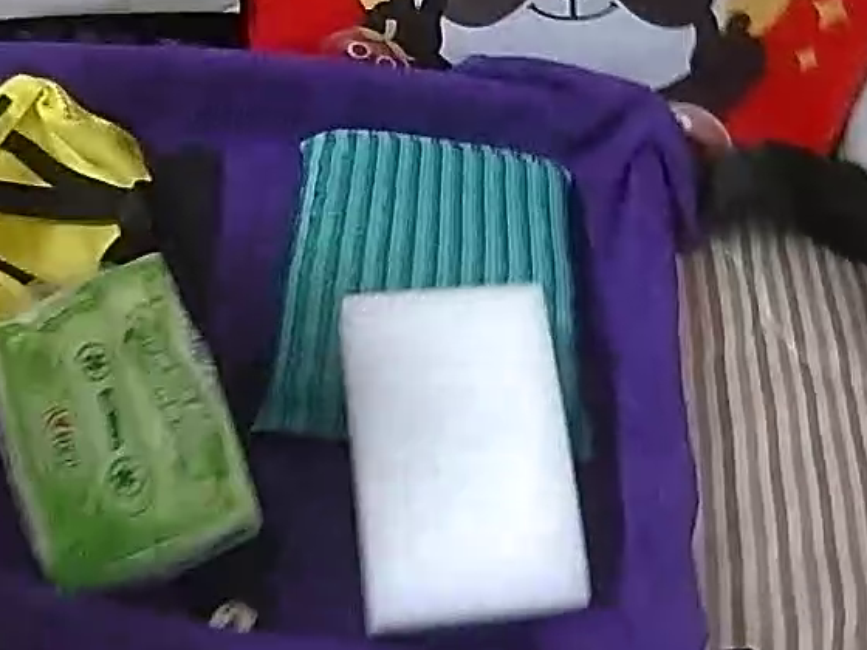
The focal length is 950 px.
**If the green tissue pack were shoved sideways into the white sponge, which side of the green tissue pack would take the hit, left or right, as the camera sees it?**
right

**Which side of the yellow pouch is the white sponge not on, right or left?**
left

**If the camera had to dodge the yellow pouch, which way should it dodge, right or left?**
right

**If an object at the centre and the green tissue pack were listed from left to right, would the green tissue pack be listed before or after the centre object?**
before

